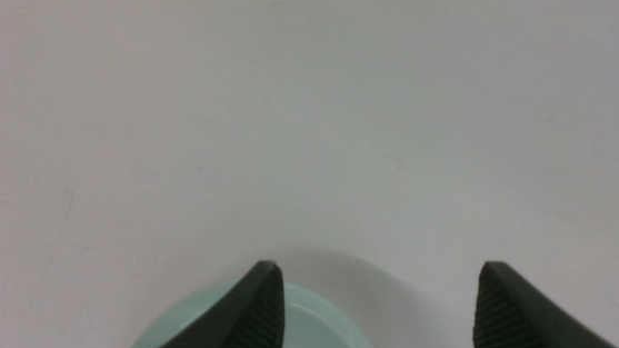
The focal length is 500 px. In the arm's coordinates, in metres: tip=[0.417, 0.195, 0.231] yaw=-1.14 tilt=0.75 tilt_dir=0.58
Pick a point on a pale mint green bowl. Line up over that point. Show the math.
Pale mint green bowl: at (325, 338)
Going straight down, the gripper lands at: (410, 344)
Offset right in the image ~ -0.051 m
Offset up in the image ~ 0.004 m
Image right, in the arm's axes = (cos(yaw), sin(yaw)) = (cos(-1.14), sin(-1.14)) = (0.418, -0.909)
Image up, in the arm's axes = (-sin(yaw), cos(yaw)) = (0.909, 0.418)
Move = offset right * image right + offset up * image up = -0.051 * (0.418, -0.909) + 0.004 * (0.909, 0.418) = (-0.018, 0.048) m
New position = tip + move = (0.417, 0.195) + (-0.018, 0.048) = (0.399, 0.243) m
Length of the move = sqrt((-0.018)**2 + 0.048**2) = 0.051 m
Lined up already (within 0.02 m)? 0.051 >= 0.02, so no
